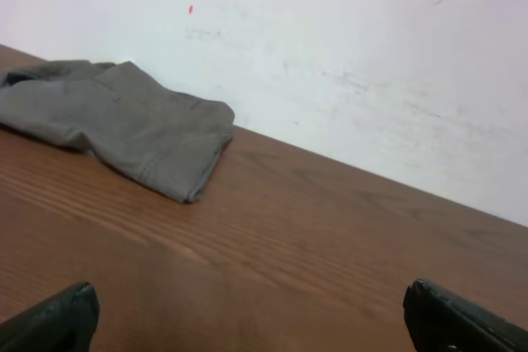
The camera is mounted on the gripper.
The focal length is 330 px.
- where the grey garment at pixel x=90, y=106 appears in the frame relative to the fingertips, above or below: above
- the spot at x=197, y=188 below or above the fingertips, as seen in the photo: above
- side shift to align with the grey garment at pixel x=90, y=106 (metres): left by 0.211
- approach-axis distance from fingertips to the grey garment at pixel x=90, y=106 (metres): 0.353
